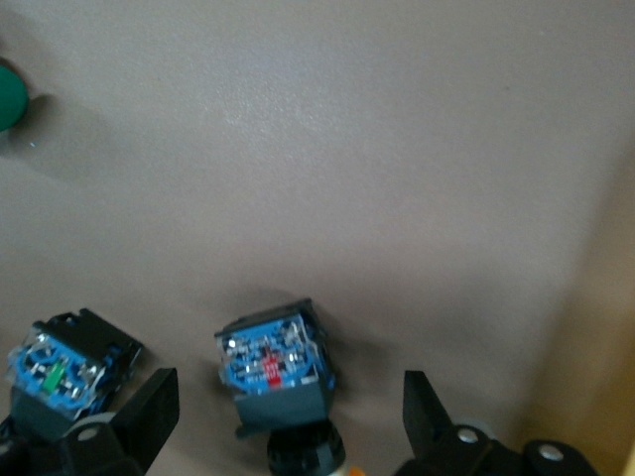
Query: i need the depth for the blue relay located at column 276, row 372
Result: ~0.134 m
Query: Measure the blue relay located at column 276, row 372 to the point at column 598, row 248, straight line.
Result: ~0.129 m
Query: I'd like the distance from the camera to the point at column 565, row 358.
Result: ~0.147 m
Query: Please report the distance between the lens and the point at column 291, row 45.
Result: ~0.153 m
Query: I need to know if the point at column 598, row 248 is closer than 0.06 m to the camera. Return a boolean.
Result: False
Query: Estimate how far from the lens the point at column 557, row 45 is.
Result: ~0.142 m
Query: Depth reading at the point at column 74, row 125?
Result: ~0.165 m
